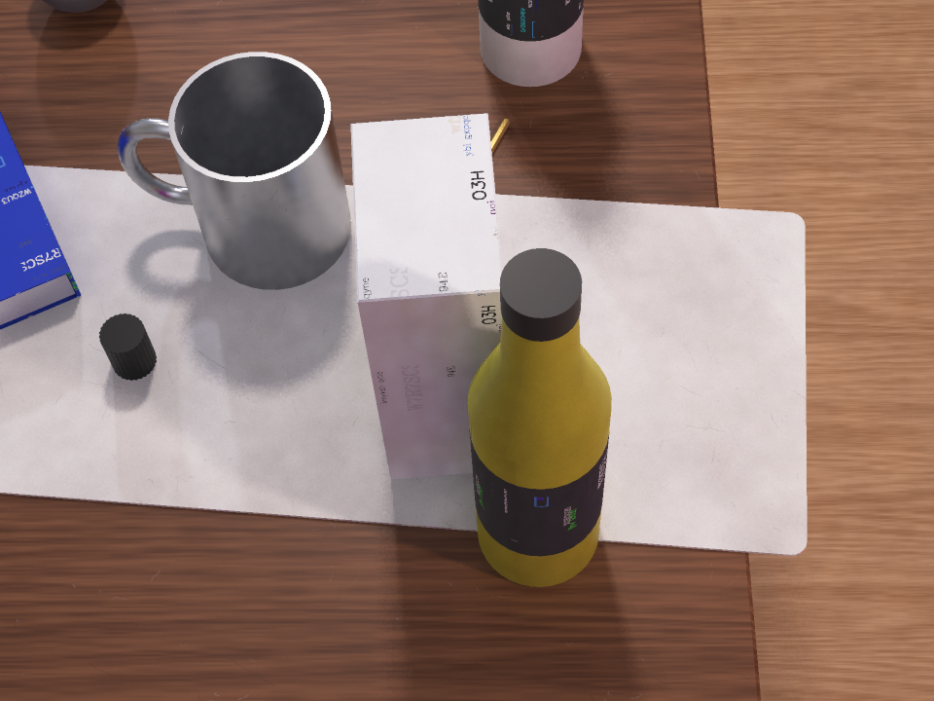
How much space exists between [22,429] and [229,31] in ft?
0.917

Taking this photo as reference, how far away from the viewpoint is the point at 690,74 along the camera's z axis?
2.973 feet

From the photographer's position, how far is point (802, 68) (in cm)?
173.9

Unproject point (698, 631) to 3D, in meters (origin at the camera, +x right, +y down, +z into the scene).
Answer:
(0.110, 0.134, 0.742)

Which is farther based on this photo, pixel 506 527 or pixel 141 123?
pixel 141 123

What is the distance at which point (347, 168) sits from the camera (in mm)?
882

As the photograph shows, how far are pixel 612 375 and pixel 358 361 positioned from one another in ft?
0.437

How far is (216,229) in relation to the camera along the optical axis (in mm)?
804

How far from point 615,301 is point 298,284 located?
17.1 cm

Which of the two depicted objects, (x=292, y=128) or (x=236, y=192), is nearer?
(x=236, y=192)

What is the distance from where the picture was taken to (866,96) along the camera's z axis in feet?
5.631

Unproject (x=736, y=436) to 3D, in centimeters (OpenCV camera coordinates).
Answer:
(13.7, 4.4, 78.9)

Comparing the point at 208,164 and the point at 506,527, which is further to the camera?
the point at 208,164

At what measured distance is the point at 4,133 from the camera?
2.853 feet

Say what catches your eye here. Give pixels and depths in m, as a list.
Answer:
- box [426, 280]: 0.636 m
- bottle [539, 428]: 0.620 m

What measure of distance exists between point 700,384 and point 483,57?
245 millimetres

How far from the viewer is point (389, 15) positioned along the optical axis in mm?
936

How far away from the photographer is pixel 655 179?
87.1 centimetres
